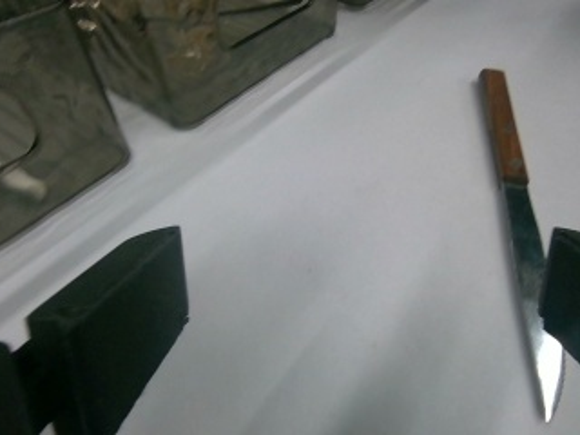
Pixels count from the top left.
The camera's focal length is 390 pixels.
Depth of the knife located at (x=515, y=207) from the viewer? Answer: ~17.5 centimetres.
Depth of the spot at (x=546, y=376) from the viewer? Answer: ~13.1 centimetres.
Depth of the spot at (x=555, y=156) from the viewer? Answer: ~20.6 centimetres.
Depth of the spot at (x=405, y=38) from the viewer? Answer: ~28.5 centimetres.
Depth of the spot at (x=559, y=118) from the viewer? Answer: ~22.6 centimetres.
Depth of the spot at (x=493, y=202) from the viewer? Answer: ~18.6 centimetres.
